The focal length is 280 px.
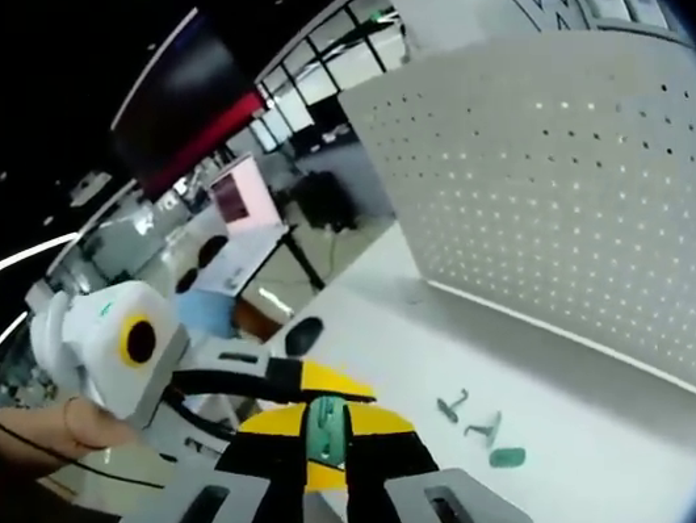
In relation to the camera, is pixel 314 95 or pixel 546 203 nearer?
pixel 546 203

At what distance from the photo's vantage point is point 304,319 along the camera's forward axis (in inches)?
22.74

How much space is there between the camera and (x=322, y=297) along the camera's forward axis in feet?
2.129

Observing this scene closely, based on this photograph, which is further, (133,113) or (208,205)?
(208,205)

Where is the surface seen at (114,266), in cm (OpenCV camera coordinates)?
(-461.8, 2.9, 411.8)

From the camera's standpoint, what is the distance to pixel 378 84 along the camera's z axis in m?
0.289

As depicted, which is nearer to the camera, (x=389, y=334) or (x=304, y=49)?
(x=389, y=334)

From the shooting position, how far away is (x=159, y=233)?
180.67 inches

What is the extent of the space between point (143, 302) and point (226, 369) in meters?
0.066

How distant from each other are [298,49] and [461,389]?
518.5 centimetres

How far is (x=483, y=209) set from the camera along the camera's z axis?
1.014ft

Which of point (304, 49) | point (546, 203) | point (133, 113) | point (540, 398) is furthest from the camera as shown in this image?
point (304, 49)

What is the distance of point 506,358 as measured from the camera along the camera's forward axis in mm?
334

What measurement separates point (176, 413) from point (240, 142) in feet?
18.358

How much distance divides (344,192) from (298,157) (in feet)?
2.184

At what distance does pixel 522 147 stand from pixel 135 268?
608.0 cm

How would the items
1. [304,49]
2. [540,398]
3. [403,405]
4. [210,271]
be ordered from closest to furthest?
[540,398]
[403,405]
[210,271]
[304,49]

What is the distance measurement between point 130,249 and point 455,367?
19.562ft

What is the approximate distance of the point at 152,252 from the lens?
4.589 metres

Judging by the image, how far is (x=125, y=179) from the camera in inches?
155.97

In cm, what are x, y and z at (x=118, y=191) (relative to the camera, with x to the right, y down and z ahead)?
(-444.9, -147.0, 397.3)

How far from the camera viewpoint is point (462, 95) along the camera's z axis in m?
0.225

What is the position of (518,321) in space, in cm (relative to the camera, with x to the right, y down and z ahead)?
(26.5, 8.8, 36.6)
